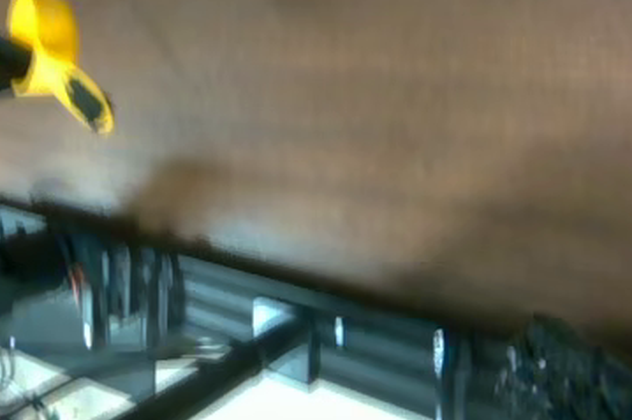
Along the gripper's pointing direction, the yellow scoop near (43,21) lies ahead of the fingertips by 0.264 m.
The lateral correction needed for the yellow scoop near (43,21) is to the left.
